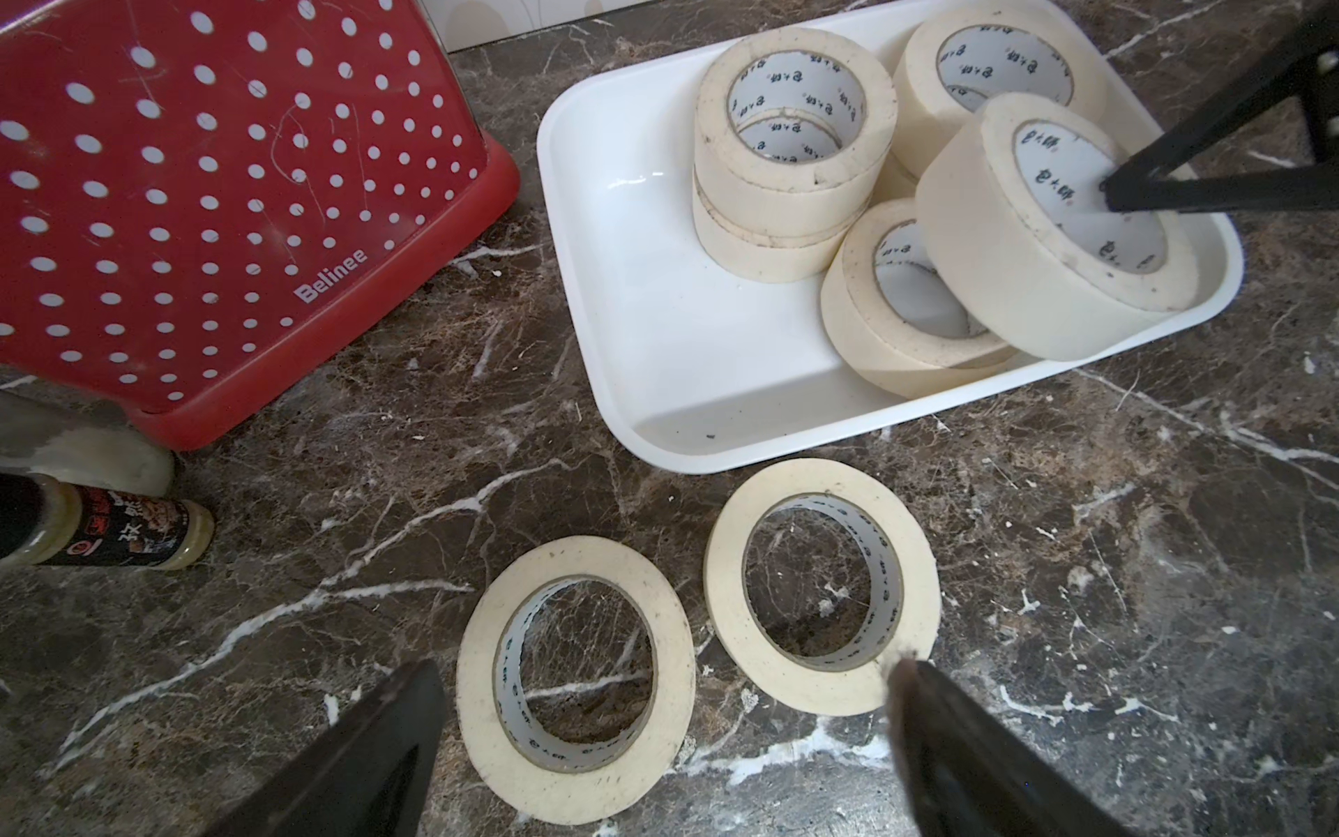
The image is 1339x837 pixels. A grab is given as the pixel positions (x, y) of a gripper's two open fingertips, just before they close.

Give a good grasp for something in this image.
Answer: [[829, 601], [903, 690]]

